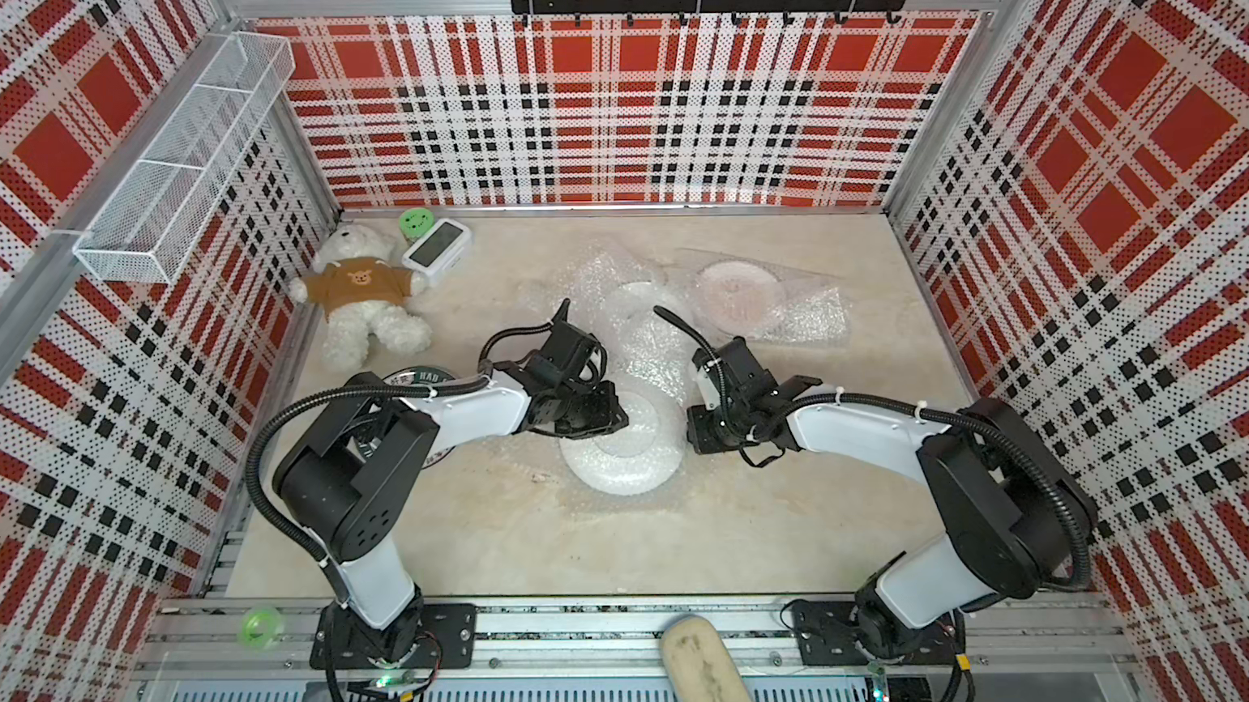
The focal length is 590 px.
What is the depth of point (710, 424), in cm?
82.0
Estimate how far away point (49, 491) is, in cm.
62.3
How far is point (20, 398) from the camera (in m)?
0.592
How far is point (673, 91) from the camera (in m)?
1.081
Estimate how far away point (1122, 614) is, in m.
0.754
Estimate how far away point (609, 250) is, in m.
1.063
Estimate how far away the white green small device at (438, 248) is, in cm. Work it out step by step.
Physical size ≈ 13.2 cm
Opposite edges: (414, 273), (463, 224)
Size in pixels = √((463 - 414)² + (273 - 224)²) = 69 px
Distance from the camera = focal length · physical size / size in pixels = 590 · 13.2 / 69 = 112.9 cm
